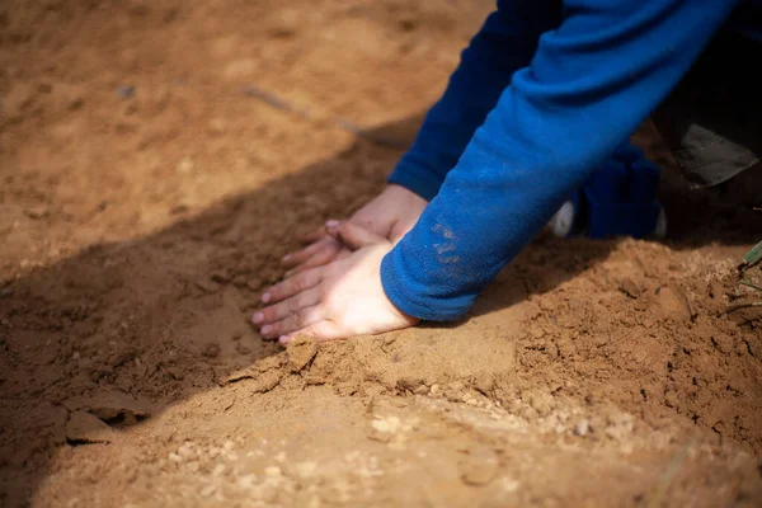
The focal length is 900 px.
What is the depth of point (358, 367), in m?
0.72
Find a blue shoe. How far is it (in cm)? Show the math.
Location: (615, 201)
Endpoints: (553, 233), (658, 178)
Size in pixels = √((658 − 553)² + (233 − 178)²) = 119 px
Physical size ≈ 11.0 cm
Distance from the camera = focal length × physical size / size in pixels = 900 × 11.0 / 119 = 83.2 cm
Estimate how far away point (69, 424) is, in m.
0.69
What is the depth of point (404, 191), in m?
0.86
